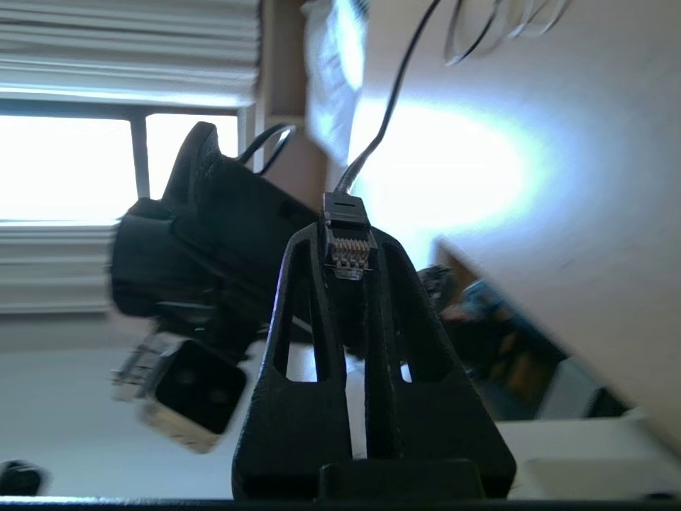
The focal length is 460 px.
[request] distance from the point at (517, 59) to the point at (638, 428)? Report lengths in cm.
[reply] 39.6 cm
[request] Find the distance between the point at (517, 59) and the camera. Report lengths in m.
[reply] 0.536 m
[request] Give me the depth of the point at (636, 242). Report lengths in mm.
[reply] 401 mm
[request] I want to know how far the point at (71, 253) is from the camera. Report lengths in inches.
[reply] 95.3 in
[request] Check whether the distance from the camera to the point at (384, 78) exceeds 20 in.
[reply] Yes
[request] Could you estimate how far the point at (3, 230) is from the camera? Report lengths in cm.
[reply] 226.4 cm
